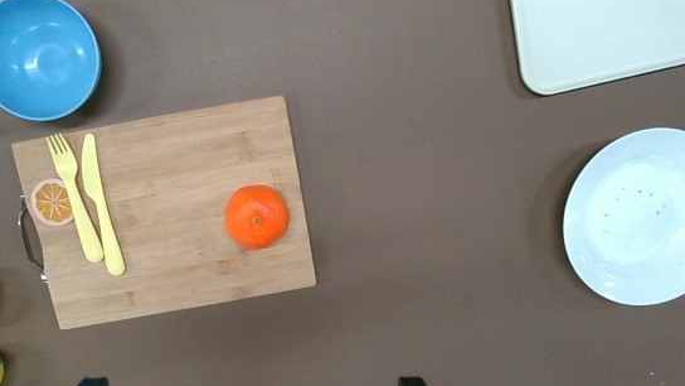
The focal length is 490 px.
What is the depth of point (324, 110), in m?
0.591
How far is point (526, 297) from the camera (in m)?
0.640
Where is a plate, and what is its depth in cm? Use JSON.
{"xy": [625, 210], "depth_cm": 62.4}
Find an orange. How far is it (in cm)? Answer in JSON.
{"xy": [258, 216], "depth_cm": 54.0}
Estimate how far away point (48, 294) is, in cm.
61.2
